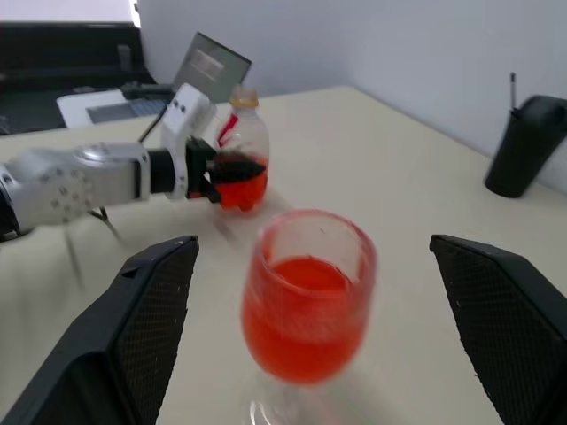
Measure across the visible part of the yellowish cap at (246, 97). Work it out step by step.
Physical size ≈ 2.9 cm
Opposite edges: (232, 96), (257, 98)
Size in pixels = sqrt((257 - 232)^2 + (98 - 96)^2) = 25 px
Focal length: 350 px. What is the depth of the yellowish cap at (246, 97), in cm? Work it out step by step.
Depth = focal length * physical size / size in pixels = 350 * 2.9 / 25 = 40.6 cm
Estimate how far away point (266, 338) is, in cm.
17.3
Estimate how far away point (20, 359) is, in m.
0.286
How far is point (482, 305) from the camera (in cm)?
8.0
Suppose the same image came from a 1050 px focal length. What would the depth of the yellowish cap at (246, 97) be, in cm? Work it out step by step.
Depth = focal length * physical size / size in pixels = 1050 * 2.9 / 25 = 121.8 cm
